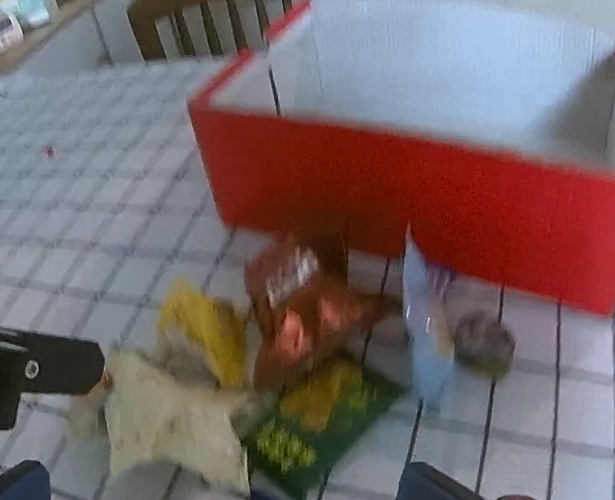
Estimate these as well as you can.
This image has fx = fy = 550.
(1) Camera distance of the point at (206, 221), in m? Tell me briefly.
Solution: The depth at the point at (206, 221) is 0.415 m.
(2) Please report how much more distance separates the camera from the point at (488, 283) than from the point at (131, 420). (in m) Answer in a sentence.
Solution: Seen from the camera, the point at (488, 283) lies further off than the point at (131, 420) by about 0.089 m.
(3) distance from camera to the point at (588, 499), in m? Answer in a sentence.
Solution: The camera sees the point at (588, 499) at a depth of 0.232 m.
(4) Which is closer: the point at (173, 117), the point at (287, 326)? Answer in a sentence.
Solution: Between the point at (173, 117) and the point at (287, 326), the one that comes first in depth is the point at (287, 326).
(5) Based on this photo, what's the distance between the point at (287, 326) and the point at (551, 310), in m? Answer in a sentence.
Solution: The point at (287, 326) and the point at (551, 310) sit about 0.169 m from each other.
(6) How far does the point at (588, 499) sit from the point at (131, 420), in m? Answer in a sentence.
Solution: The distance of the point at (131, 420) from the point at (588, 499) is about 0.237 m.
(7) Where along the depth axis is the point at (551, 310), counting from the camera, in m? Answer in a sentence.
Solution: In camera coordinates, the point at (551, 310) has a depth of 0.321 m.
